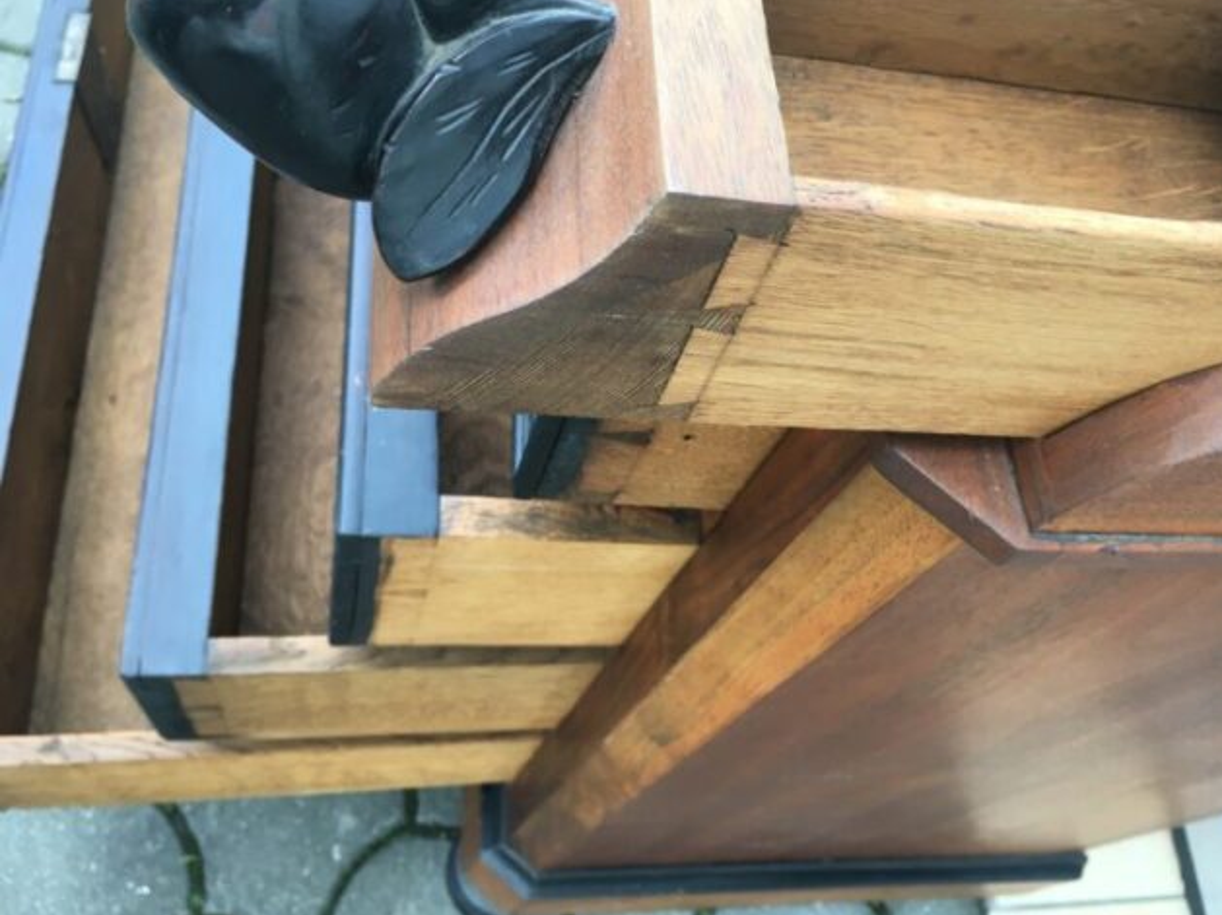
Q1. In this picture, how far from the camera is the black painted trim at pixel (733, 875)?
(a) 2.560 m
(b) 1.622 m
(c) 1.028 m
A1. (b)

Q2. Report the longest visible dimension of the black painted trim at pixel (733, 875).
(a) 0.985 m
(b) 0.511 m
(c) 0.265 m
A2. (b)

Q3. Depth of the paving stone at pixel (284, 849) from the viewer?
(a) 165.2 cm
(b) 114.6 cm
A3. (a)

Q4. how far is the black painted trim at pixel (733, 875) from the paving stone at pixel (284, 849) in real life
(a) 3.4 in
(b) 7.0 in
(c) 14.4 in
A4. (c)

